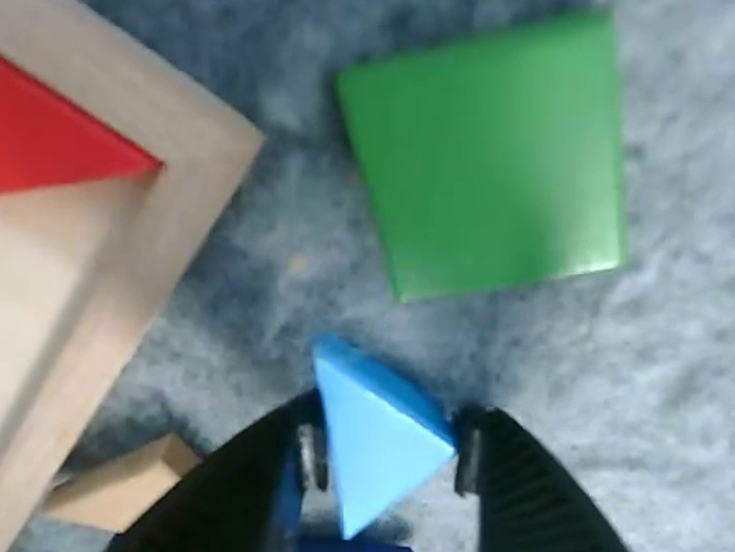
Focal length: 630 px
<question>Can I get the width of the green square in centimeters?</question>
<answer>3.5 cm</answer>
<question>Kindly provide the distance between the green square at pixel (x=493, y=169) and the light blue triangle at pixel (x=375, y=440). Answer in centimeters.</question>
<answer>5.1 cm</answer>
